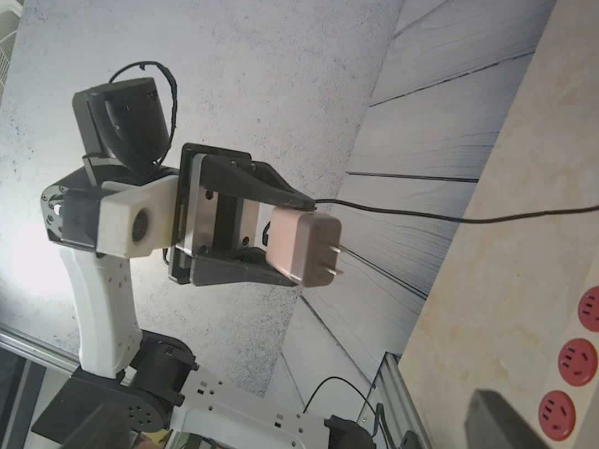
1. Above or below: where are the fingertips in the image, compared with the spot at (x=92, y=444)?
above
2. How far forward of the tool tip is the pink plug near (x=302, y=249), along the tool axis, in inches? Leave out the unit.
4.4
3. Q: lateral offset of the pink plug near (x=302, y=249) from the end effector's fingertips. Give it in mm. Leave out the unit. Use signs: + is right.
10
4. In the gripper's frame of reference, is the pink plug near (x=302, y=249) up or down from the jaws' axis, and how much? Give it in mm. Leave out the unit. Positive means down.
28
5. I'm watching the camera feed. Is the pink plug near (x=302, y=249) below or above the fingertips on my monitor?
above
